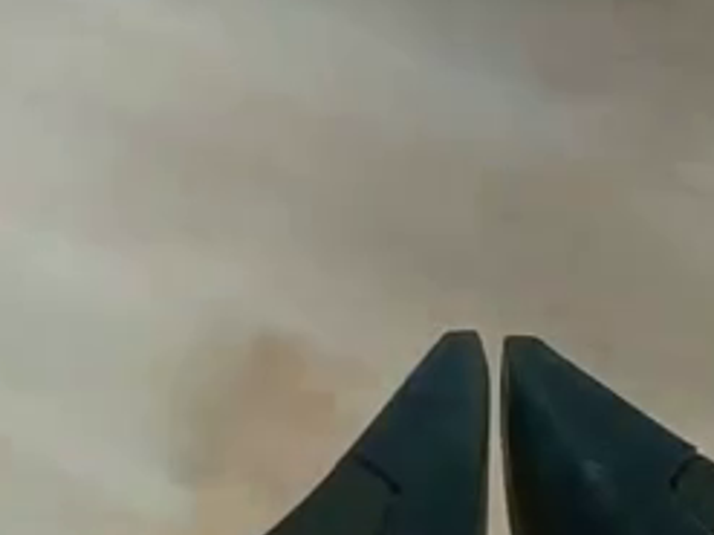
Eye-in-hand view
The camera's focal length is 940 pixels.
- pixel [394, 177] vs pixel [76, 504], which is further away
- Pixel [76, 504].
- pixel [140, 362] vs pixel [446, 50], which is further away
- Pixel [140, 362].
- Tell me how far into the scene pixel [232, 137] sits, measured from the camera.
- 15.5 centimeters.
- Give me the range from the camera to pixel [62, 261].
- 16.9 centimeters.
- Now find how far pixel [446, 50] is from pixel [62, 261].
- 7.7 centimeters.
